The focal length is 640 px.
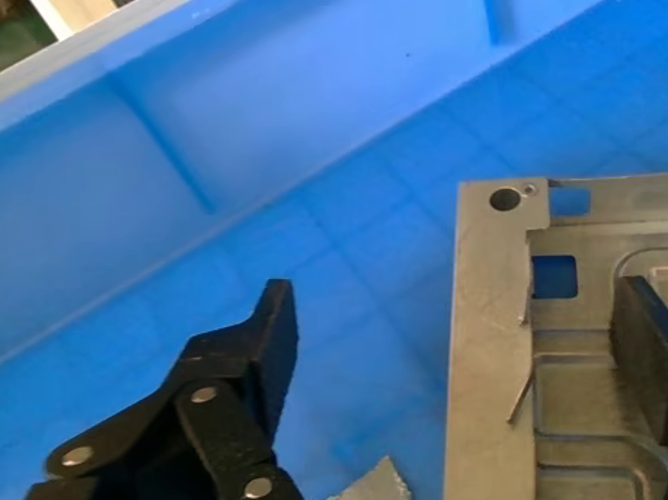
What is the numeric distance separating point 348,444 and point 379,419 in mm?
13

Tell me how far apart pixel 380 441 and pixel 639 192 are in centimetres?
12.2

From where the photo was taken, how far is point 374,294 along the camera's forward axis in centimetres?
25.4

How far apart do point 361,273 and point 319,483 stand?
8.8 centimetres

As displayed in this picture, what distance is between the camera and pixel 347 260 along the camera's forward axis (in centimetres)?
27.2

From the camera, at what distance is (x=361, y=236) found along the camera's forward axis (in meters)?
0.278

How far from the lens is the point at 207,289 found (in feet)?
0.950

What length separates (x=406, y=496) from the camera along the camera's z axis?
194 mm

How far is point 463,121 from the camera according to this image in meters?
0.303

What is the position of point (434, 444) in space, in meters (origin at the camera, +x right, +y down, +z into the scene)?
(0.033, 0.064, 0.205)

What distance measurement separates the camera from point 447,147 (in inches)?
11.67

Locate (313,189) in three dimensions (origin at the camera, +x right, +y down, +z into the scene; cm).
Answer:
(-0.9, -2.9, 30.9)

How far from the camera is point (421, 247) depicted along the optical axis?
0.857 feet

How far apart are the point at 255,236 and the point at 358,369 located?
0.096m

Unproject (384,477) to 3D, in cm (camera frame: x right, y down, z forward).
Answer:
(1.7, 7.4, 20.1)

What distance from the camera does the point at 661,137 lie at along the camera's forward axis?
0.254 metres
